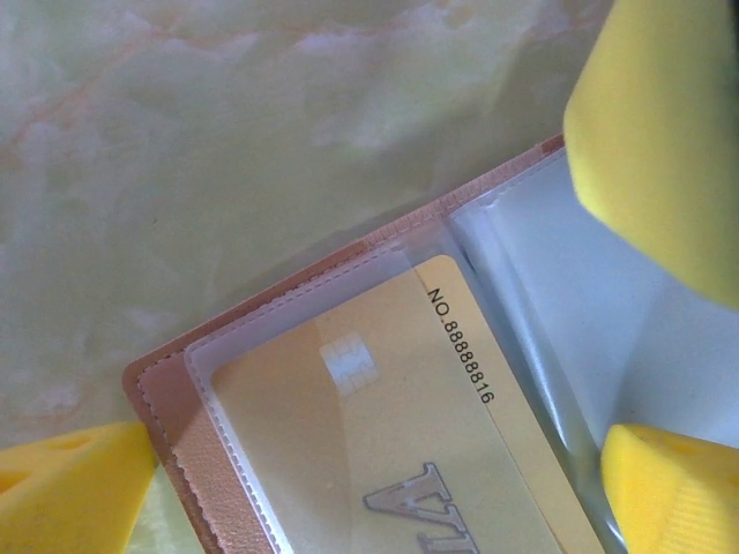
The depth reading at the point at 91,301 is 9.7 cm.
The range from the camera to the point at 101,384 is 9.6 cm.
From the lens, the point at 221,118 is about 10.2 cm away.
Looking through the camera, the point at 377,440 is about 9.4 cm away.
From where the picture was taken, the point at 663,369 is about 9.2 cm away.
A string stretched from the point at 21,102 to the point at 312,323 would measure 8.2 cm.
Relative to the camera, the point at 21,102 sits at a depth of 10.0 cm.
